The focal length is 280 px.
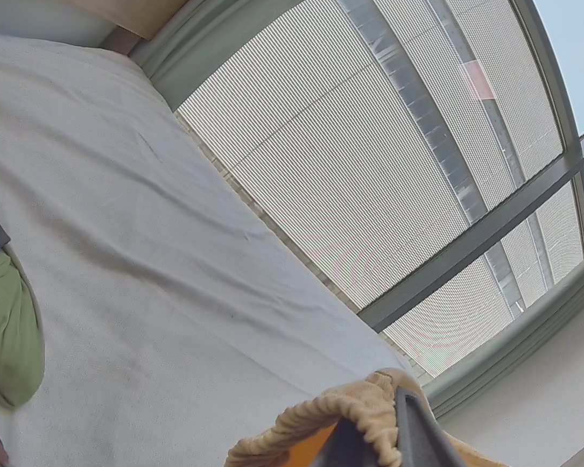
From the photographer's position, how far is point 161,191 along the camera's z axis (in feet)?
2.064

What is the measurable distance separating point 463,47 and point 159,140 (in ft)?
4.258

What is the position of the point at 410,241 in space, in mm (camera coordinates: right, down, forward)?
(608, 41, 1353)

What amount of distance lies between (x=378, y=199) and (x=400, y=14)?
84.5 centimetres

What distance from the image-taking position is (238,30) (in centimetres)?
86.6

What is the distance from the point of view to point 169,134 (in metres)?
0.845

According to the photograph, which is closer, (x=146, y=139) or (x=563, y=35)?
(x=146, y=139)

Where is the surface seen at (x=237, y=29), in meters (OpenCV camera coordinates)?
(-0.225, -0.686, 0.863)

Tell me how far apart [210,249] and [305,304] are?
0.386 m

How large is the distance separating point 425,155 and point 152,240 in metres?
1.166

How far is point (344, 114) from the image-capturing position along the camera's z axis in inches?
44.16

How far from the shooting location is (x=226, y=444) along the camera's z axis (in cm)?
32.7

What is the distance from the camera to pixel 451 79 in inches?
41.33

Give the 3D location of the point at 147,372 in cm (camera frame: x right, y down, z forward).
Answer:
(-19.1, 16.8, 32.8)

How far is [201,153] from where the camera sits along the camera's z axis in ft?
3.267

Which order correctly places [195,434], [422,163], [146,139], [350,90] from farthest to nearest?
[422,163]
[350,90]
[146,139]
[195,434]

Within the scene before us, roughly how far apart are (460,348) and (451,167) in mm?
1201

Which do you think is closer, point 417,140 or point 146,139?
point 146,139

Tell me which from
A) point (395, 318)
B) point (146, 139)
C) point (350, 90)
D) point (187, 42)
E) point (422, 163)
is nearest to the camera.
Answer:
point (146, 139)

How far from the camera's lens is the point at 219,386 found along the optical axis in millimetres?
401

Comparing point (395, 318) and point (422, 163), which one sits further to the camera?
point (395, 318)

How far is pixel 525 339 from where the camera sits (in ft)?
4.479

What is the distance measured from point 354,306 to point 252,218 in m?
0.803
